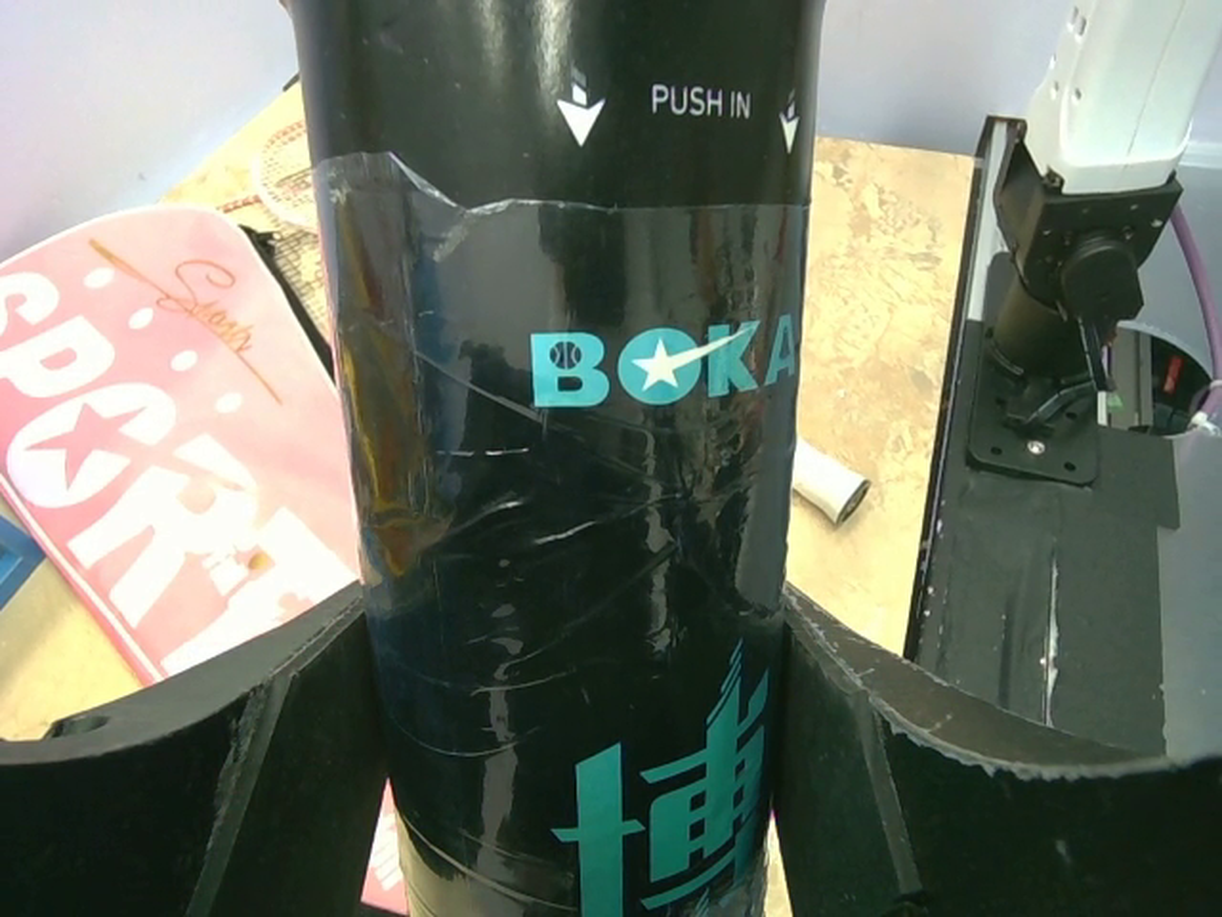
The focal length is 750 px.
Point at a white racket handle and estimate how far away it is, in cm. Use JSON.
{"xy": [833, 488], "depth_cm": 41.9}
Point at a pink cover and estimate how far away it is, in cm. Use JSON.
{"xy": [176, 467], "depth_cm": 45.5}
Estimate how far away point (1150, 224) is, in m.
0.362
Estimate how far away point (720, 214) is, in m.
0.080
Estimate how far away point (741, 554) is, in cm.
9.4
